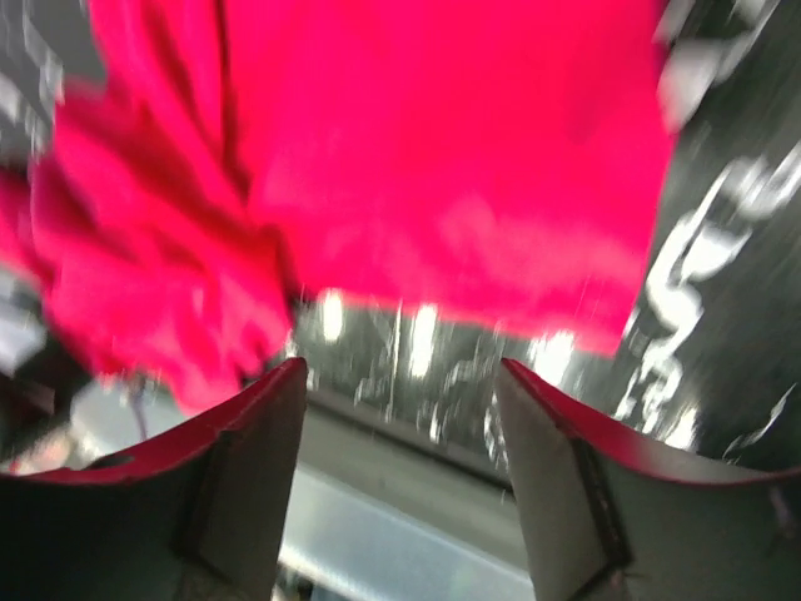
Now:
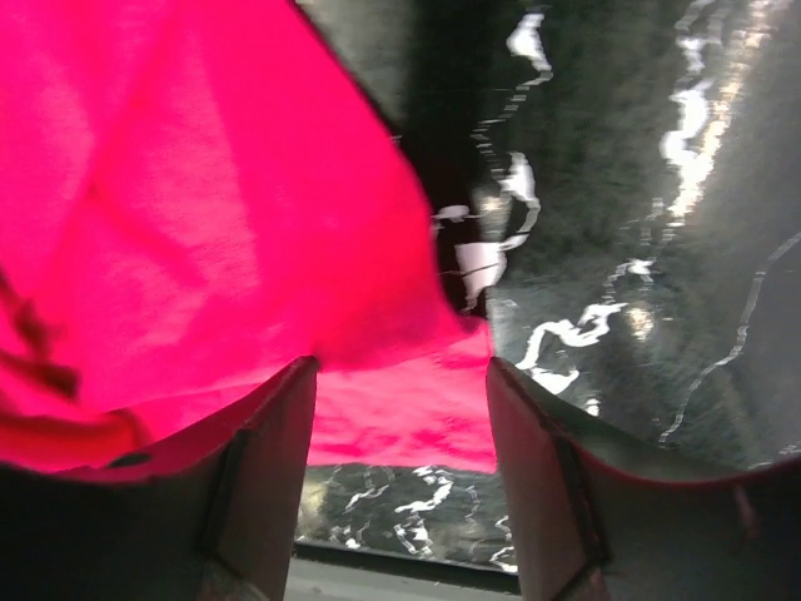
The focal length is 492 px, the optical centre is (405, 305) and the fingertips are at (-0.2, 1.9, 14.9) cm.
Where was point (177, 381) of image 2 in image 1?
[338, 203]
